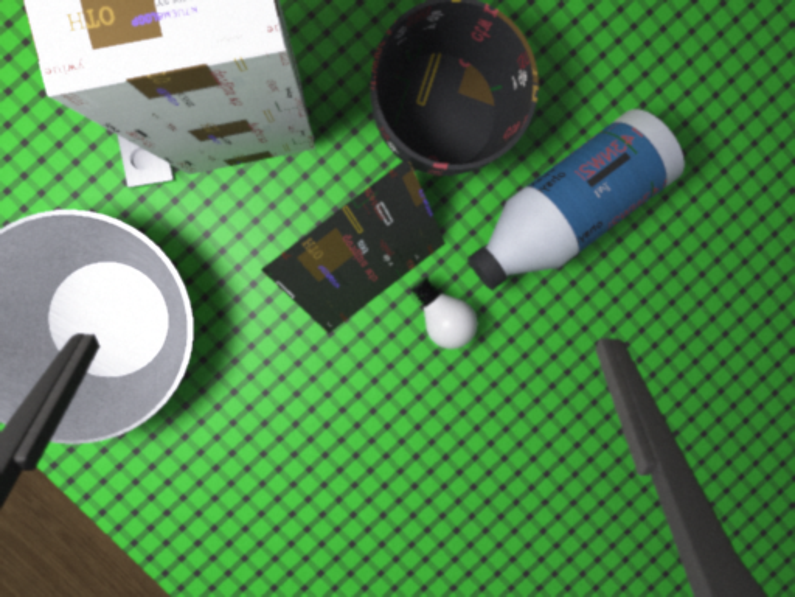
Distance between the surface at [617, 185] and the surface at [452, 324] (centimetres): 15
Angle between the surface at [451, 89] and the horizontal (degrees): 0
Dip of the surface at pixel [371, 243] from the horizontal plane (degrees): 53
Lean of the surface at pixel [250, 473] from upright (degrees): 90
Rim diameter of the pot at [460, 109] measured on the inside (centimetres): 10
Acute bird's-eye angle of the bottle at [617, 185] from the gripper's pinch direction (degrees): 37
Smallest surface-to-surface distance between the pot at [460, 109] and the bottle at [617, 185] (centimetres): 3
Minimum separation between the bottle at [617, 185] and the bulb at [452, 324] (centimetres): 2
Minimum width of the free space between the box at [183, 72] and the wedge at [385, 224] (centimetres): 5
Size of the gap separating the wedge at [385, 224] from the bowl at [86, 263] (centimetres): 5
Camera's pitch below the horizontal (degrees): 84
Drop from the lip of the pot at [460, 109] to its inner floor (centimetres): 7
